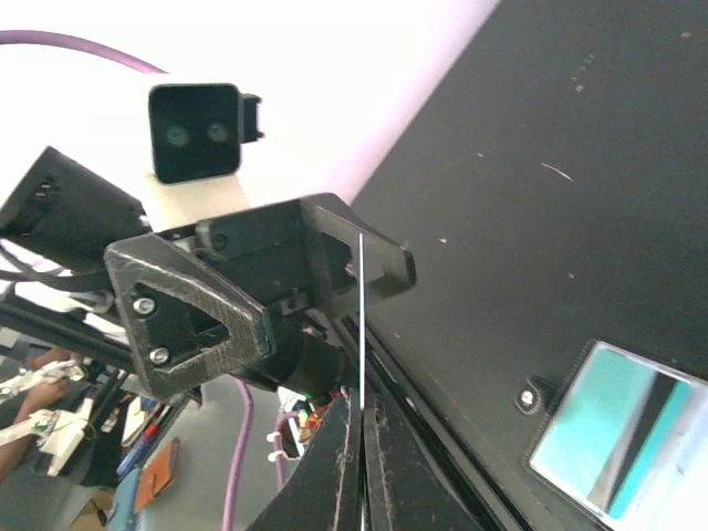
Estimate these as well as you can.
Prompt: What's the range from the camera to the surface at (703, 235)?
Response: ~10.8 in.

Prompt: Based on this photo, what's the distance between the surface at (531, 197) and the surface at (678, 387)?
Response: ~8.3 in.

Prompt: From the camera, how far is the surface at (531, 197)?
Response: ~15.8 in.

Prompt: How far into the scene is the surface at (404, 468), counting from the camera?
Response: ~2.5 in.

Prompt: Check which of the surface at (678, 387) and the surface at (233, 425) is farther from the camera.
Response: The surface at (233, 425).

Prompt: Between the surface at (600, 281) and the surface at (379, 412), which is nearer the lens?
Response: The surface at (379, 412).

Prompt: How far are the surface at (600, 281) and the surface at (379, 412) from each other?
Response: ~11.4 in.

